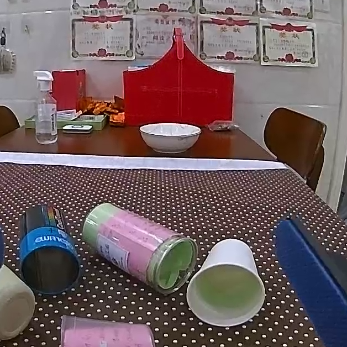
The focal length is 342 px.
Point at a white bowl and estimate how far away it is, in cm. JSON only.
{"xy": [170, 137], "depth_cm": 87.1}
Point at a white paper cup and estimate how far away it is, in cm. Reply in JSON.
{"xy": [226, 290], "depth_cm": 31.3}
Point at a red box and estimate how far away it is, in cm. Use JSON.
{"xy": [178, 91], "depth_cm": 123.0}
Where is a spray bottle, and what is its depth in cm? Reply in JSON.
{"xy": [45, 111], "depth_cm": 98.8}
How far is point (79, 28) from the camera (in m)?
1.411
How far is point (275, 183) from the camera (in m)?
0.660
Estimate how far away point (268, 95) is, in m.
1.431
